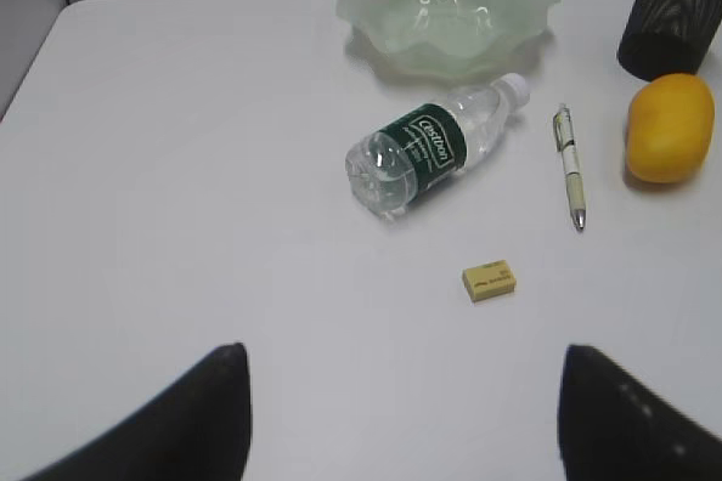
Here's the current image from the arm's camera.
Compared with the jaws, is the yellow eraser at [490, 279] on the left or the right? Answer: right
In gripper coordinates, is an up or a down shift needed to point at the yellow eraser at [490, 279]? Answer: down
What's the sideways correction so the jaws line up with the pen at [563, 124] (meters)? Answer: right 0.146
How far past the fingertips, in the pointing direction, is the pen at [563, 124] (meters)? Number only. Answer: 0.420
